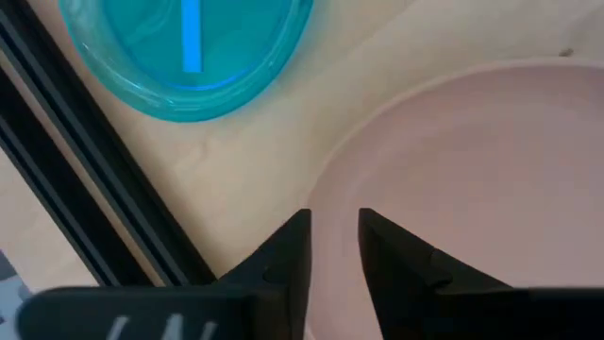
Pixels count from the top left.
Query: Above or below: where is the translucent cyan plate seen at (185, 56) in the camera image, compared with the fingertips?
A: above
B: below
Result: A: above
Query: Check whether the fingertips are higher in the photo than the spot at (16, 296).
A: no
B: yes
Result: B: yes
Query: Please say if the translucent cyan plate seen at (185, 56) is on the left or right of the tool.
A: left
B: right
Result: A: left
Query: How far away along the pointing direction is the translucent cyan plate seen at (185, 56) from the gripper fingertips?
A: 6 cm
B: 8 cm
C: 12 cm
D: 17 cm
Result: B: 8 cm
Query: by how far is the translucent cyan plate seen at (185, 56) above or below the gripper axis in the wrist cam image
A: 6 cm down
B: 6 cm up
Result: B: 6 cm up
